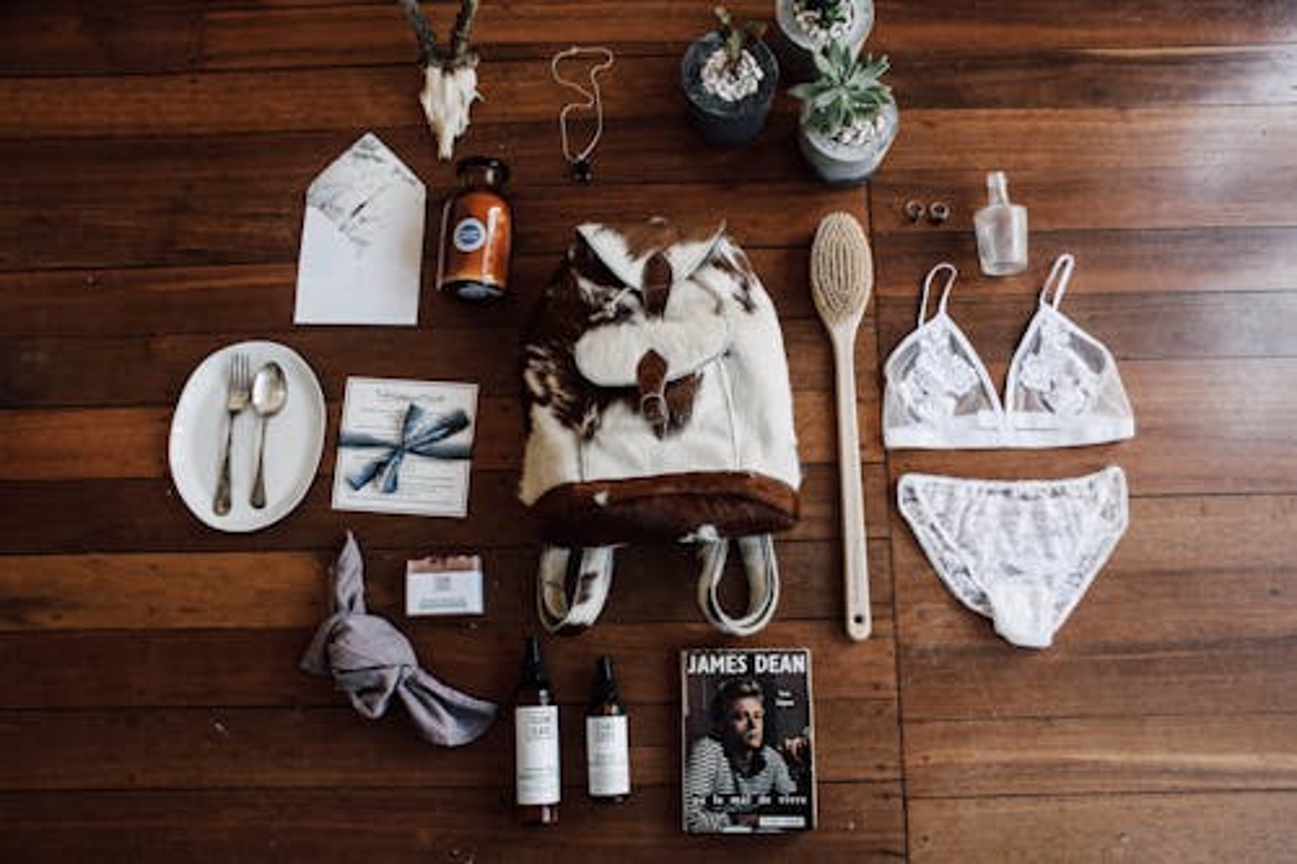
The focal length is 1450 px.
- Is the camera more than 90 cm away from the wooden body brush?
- yes
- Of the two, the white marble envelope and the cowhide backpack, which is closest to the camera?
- The cowhide backpack is nearer.
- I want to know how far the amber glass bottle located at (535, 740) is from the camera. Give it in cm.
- That's 129 cm.
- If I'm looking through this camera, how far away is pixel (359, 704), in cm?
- Roughly 131 cm from the viewpoint.
